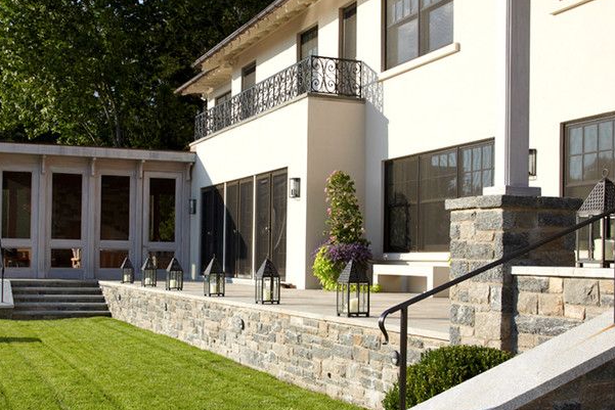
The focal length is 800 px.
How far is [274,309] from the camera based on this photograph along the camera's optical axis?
30.0 feet

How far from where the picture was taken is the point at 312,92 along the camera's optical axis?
1392 cm

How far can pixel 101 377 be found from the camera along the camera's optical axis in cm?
858

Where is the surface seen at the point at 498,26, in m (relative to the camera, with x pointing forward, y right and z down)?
(6.31, 1.45, -1.36)

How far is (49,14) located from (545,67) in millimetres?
20639

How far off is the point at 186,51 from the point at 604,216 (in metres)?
25.5

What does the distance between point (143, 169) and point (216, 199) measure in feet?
7.60

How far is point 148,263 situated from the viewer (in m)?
15.6

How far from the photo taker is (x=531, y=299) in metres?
5.82

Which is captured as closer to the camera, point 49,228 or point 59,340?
point 59,340

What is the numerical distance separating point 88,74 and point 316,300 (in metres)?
18.8

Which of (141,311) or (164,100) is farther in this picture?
(164,100)

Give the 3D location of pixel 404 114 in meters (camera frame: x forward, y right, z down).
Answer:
(13.03, 1.54, -1.45)

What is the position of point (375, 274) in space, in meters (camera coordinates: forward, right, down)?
(13.16, 1.10, 1.14)

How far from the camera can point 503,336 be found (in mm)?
5916

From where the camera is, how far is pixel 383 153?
13.6m

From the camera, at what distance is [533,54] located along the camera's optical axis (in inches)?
411

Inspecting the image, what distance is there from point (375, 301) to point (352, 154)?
4.01 m

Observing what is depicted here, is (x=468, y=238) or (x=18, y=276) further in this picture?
(x=18, y=276)

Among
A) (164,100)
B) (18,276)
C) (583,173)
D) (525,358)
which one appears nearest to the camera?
(525,358)

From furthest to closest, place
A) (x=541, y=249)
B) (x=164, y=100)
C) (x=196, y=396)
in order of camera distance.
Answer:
1. (x=164, y=100)
2. (x=196, y=396)
3. (x=541, y=249)

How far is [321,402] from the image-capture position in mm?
7449

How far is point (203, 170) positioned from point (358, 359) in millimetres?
12955
